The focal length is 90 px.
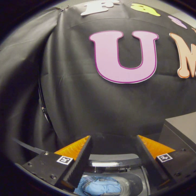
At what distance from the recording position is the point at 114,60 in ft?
1.102

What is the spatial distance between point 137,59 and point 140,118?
31.7 centimetres

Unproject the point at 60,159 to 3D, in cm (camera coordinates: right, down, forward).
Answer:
(-4.4, 7.0, 6.3)

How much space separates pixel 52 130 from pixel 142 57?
589mm

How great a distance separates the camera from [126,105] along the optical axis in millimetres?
384

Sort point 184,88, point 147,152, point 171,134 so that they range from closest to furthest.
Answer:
1. point 147,152
2. point 171,134
3. point 184,88

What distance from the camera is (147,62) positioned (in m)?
0.304

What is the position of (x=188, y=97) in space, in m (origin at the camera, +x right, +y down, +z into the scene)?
(0.490, -0.012, 0.303)

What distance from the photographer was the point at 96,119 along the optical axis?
0.424m

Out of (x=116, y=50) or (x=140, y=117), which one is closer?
(x=116, y=50)

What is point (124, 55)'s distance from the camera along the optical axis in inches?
12.67

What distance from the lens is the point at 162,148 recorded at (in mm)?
72

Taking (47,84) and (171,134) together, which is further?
(47,84)

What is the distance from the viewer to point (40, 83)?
14.13 inches

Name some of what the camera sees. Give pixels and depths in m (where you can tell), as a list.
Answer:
- thin dark cable (43, 106)
- black cloth wall (91, 98): 0.403 m
- washing machine (129, 183)
- clothes (103, 188)

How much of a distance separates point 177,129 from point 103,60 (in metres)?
0.374

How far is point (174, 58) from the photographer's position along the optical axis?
10.34 inches

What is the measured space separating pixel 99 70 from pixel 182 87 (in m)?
0.426
